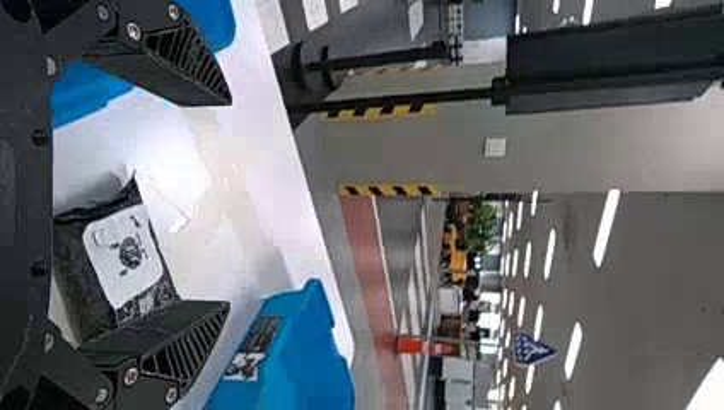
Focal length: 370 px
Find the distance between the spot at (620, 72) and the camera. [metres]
1.4 m.
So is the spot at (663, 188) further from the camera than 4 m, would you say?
No.
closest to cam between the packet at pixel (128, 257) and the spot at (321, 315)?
The packet at pixel (128, 257).
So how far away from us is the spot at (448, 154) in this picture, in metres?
2.5 m.
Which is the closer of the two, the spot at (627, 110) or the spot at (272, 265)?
The spot at (272, 265).
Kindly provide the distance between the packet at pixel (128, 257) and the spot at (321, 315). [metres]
0.3 m.
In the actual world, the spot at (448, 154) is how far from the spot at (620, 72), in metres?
1.2 m.
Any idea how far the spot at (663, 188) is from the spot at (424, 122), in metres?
1.5 m.
